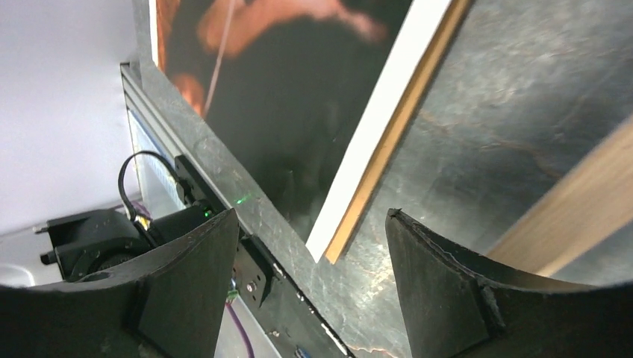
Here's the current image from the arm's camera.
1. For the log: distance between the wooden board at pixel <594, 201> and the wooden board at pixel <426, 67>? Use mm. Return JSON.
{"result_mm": 76}
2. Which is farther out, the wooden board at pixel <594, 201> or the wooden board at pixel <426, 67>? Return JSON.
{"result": "wooden board at pixel <426, 67>"}
